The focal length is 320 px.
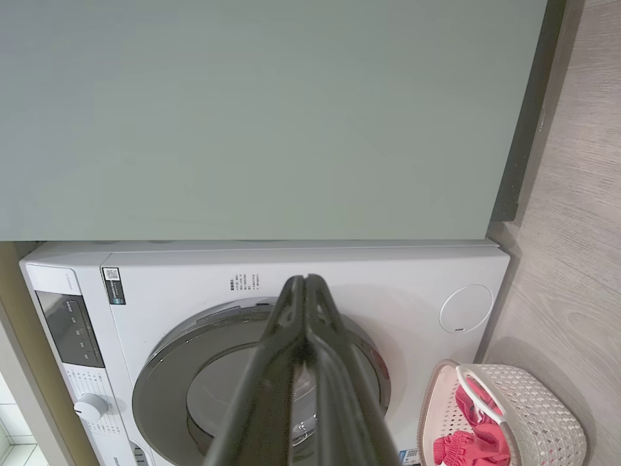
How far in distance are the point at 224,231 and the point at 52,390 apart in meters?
0.48

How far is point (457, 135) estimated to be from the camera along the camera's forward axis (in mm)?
519

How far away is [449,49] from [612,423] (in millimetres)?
586

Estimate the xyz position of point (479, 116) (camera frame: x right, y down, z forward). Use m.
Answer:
(0.263, -0.181, 0.514)

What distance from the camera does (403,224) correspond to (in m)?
0.56

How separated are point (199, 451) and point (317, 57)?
76.2 cm

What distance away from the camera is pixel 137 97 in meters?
0.43

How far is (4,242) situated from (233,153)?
1.318ft

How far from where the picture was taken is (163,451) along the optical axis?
23.20 inches

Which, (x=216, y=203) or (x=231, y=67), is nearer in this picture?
(x=231, y=67)

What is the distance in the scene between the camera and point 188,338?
20.37 inches

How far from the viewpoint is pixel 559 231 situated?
0.54m

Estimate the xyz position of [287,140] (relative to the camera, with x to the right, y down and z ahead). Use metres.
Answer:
(-0.034, -0.135, 0.481)

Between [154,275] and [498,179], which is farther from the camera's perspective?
[498,179]

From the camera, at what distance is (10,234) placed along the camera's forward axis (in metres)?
0.46

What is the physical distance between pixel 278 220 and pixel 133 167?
22.2cm

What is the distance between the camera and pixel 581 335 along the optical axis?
0.49 metres

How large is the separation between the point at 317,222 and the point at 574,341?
0.46 meters

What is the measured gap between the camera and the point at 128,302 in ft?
1.69

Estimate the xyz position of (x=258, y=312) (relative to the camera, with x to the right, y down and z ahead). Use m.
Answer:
(-0.086, 0.132, 0.519)

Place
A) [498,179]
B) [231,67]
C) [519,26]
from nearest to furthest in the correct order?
[231,67] < [519,26] < [498,179]

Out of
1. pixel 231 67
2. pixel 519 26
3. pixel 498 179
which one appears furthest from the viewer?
pixel 498 179

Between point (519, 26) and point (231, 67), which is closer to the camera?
point (231, 67)
